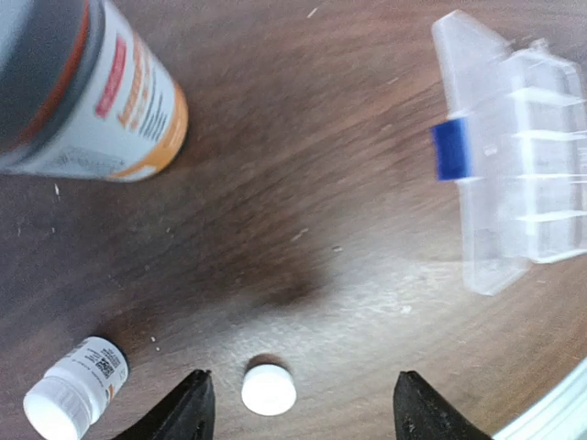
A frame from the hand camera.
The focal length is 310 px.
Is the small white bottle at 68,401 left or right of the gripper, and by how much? It comes to 0.097 m to the left.
